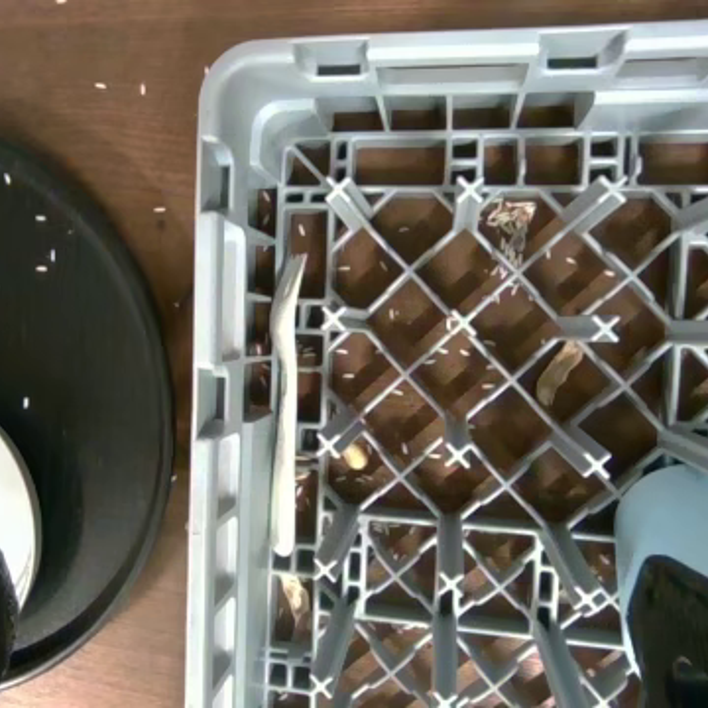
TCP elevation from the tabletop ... 26 centimeters
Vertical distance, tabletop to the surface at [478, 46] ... 10 centimeters
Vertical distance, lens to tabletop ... 35 centimeters
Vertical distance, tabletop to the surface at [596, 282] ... 0 centimeters
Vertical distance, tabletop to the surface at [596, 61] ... 8 centimeters
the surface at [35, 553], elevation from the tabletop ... 2 centimeters
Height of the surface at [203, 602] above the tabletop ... 10 centimeters
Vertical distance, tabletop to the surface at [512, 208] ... 0 centimeters
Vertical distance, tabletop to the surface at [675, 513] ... 7 centimeters
